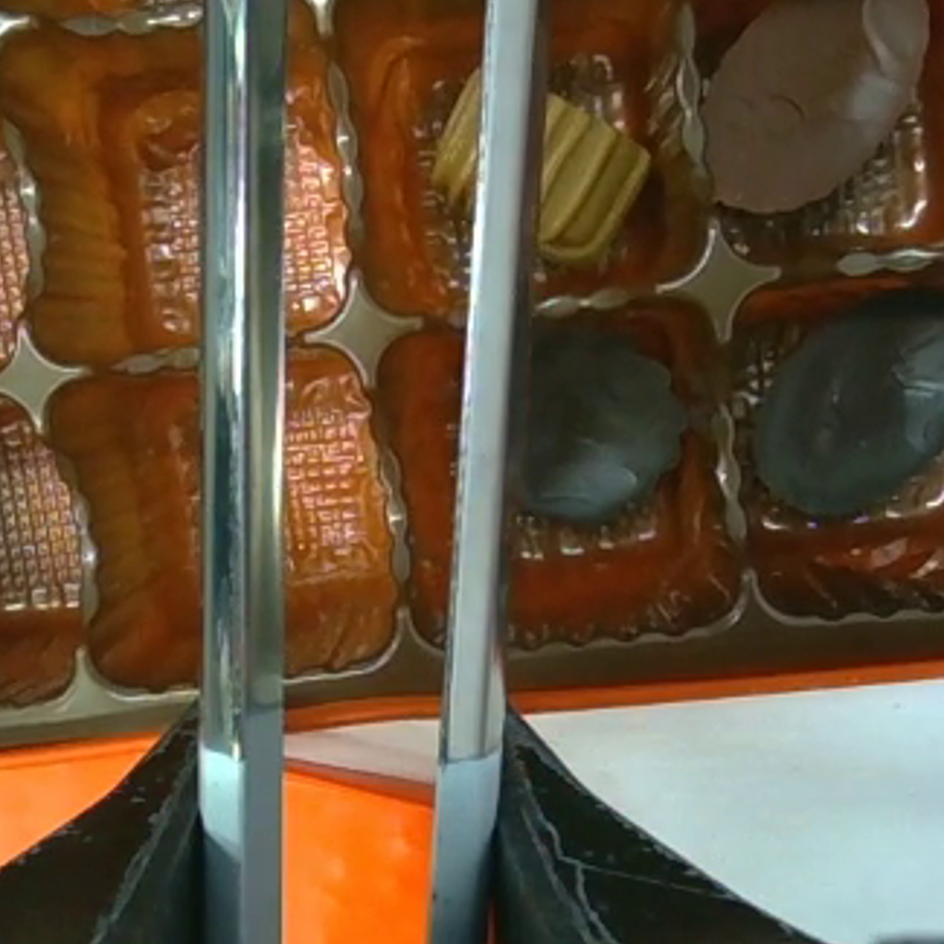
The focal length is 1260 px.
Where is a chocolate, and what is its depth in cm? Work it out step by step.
Position in the image: (808, 97)
Edges: (751, 23), (876, 149)
Size in pixels = √((876 - 751)² + (149 - 23)²) = 177 px
True size ≈ 2.3 cm
Depth = focal length · true size / size in pixels = 1260 · 2.3 / 177 = 16.4 cm
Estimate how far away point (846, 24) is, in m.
0.161
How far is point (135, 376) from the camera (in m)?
0.167
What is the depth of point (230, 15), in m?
0.095
